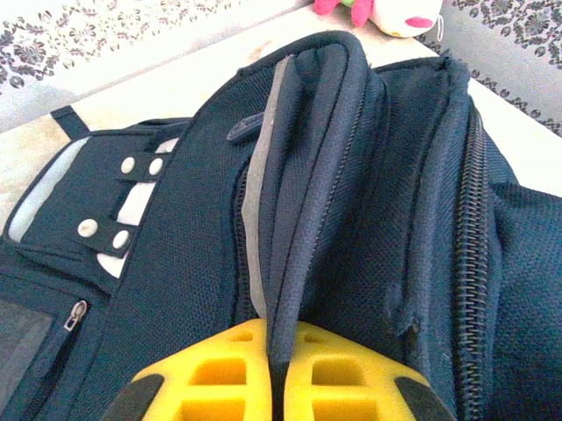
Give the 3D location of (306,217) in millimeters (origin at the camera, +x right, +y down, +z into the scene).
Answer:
(7, 1, 75)

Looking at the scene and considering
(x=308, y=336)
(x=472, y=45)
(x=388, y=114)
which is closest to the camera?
(x=308, y=336)

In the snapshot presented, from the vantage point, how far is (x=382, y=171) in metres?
0.096

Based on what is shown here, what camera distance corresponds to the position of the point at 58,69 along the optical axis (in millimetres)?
410

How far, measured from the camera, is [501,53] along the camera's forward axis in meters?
0.556

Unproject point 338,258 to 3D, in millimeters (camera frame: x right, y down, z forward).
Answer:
(17, 12, 92)

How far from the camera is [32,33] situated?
368mm

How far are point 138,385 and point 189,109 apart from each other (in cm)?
43.3

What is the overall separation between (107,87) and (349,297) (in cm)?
48.8

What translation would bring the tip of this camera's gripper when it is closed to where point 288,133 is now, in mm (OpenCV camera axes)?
(3, -57, 7)

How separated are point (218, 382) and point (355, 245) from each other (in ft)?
0.157

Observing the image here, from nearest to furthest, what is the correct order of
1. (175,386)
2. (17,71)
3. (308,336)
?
(175,386) < (308,336) < (17,71)

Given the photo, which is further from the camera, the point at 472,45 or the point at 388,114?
the point at 472,45

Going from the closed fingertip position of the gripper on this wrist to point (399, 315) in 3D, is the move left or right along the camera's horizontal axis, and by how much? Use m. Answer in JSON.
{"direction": "right", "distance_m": 0.027}

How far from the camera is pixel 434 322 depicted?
0.076 metres

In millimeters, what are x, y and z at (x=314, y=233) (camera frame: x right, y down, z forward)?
(9, 4, 75)

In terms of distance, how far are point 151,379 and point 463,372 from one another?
0.066 m

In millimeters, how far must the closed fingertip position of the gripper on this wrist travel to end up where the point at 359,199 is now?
44

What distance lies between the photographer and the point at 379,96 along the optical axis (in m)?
0.098

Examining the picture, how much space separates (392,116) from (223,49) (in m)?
0.479

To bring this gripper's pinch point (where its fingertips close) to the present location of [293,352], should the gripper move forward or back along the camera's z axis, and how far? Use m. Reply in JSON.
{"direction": "back", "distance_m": 0.022}

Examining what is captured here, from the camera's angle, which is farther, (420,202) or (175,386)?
(420,202)

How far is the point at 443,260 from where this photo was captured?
0.266ft

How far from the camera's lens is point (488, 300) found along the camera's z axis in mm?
79

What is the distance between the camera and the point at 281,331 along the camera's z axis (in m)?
0.071

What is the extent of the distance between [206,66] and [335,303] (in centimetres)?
48.1

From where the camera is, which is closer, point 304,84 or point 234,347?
point 234,347
